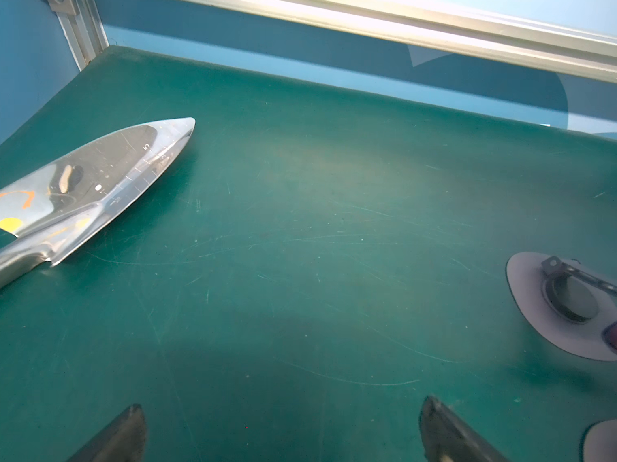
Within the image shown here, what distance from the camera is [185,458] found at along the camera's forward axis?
0.114 meters

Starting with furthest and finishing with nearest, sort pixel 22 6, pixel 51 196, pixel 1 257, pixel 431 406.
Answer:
pixel 22 6
pixel 51 196
pixel 1 257
pixel 431 406

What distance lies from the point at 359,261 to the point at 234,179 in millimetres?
124

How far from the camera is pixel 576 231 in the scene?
287 mm

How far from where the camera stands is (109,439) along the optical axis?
0.064m

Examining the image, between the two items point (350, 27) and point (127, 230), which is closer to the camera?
point (127, 230)

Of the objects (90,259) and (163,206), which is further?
(163,206)

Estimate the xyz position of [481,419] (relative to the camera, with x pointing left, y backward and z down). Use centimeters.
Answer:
(-9.8, -15.8, 10.1)

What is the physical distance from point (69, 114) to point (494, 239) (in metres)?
0.401

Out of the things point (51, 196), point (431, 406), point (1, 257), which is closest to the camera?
point (431, 406)

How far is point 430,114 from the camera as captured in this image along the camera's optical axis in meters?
0.377

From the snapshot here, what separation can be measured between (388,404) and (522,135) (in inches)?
15.01

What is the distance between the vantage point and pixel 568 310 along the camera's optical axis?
211 millimetres

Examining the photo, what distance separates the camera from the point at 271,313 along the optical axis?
0.168 metres

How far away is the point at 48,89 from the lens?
0.282 metres

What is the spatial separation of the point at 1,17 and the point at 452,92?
48.4cm

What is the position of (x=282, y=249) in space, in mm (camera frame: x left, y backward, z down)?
(21, -200, 14)

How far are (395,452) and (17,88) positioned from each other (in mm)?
421

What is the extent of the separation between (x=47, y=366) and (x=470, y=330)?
25.5cm

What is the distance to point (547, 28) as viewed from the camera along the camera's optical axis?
1.087 feet

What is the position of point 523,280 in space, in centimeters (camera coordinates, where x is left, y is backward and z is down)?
(-16.7, -23.0, 3.7)

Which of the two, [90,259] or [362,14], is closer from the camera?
[90,259]

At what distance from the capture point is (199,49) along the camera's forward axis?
0.354 metres
